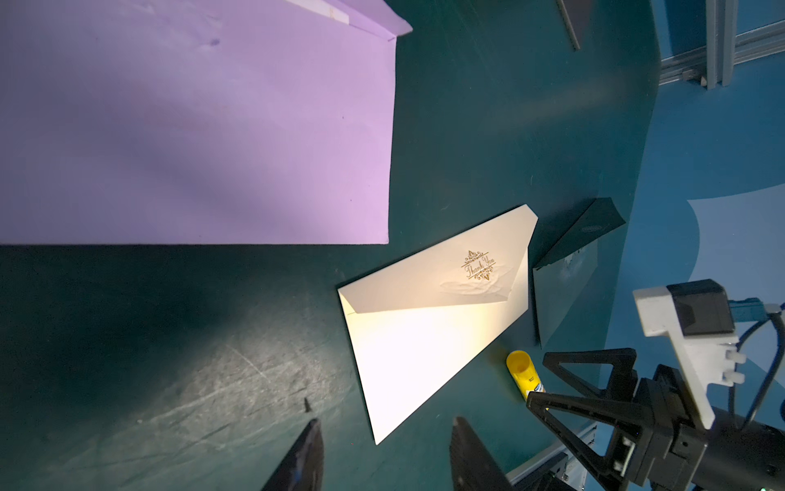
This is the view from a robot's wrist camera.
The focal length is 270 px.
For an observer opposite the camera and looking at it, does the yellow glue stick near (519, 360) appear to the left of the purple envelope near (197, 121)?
yes
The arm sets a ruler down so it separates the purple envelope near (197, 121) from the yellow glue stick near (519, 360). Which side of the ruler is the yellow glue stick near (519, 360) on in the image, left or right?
right
